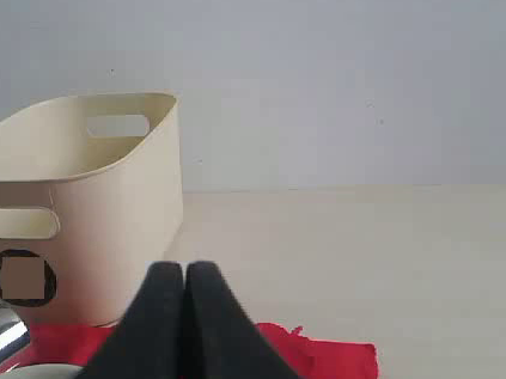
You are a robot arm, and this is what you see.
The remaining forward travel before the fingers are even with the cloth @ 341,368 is 21 centimeters.
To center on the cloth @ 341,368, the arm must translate right.
